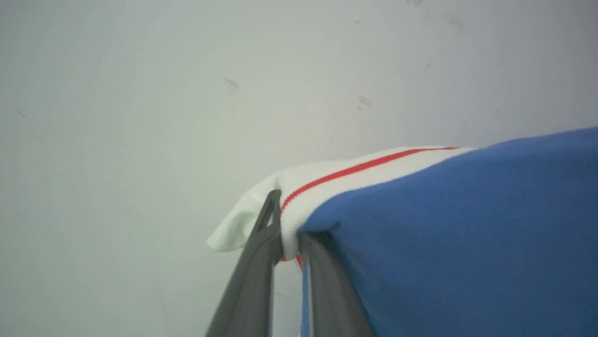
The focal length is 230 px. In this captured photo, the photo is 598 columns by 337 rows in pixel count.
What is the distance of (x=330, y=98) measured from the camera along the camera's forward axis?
0.250 metres

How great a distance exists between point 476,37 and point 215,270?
0.390 meters

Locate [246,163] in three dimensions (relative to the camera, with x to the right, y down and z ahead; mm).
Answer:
(-59, 2, 265)

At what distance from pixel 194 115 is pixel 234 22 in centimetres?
11.4

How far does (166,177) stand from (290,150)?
6.17 inches

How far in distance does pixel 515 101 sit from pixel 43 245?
58.6 centimetres

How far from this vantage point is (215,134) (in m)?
0.261

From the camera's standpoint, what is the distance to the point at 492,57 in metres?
0.238

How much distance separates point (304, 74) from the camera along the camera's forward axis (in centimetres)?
25.1

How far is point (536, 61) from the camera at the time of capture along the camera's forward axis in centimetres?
23.8

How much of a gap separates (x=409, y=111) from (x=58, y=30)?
1.392 ft

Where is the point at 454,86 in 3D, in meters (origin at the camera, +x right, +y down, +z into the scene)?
(0.168, -0.081, 0.241)

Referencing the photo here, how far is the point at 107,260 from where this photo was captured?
284 millimetres

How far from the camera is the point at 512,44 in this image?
237 millimetres

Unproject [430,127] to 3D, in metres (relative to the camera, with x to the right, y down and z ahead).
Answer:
(0.143, -0.037, 0.244)

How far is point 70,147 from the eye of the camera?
271mm

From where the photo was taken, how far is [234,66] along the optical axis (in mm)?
255

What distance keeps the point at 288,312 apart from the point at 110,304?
0.229 m
